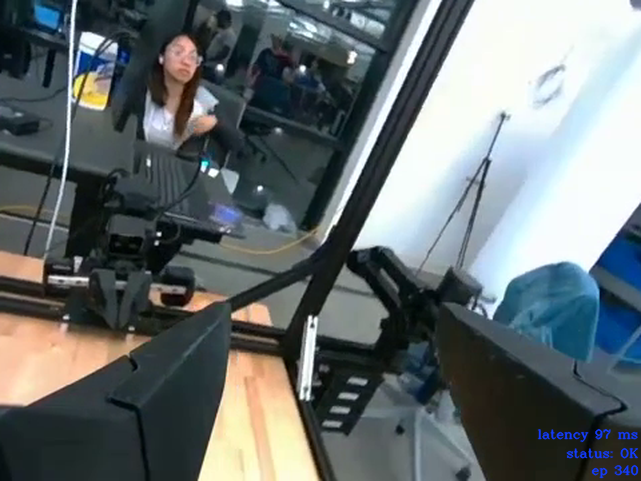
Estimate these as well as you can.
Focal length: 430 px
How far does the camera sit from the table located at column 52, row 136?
3.4 ft
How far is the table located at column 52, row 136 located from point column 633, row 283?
12.9 ft
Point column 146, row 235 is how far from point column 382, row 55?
13.0 ft
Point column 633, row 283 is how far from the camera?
11.3 ft
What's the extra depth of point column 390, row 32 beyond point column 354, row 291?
1.8 ft
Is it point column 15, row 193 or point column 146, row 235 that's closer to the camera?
point column 146, row 235
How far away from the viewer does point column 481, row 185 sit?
11.9 ft
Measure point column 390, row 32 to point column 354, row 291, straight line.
7.8 ft
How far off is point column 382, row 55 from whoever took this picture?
13.4 ft
